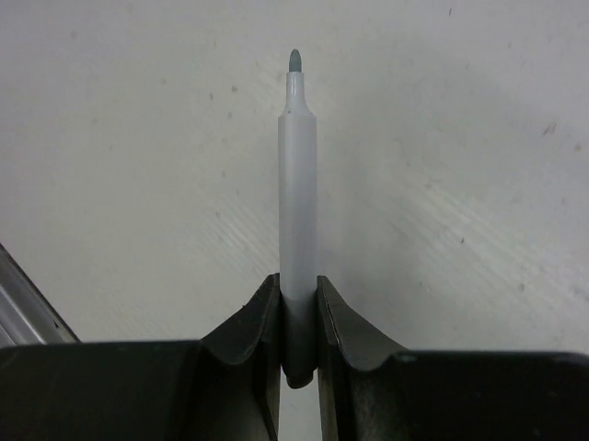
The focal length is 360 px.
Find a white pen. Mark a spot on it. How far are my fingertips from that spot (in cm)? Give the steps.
Where the fingertips would meet: at (298, 269), depth ~ 14.9 cm
White pen: at (297, 123), depth ~ 11.7 cm
Ahead = object depth - fingertip depth = 11.7 - 14.9 = -3.2 cm
Right of the fingertips ~ 0.0 cm
Down from the fingertips ~ -5.1 cm
Distance = sqrt(ahead**2 + right**2 + down**2) = sqrt((-3.2)**2 + 0.0**2 + (-5.1)**2) = 6.0 cm
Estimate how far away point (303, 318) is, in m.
0.125
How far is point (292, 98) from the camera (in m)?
0.120
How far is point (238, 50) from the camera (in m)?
0.218
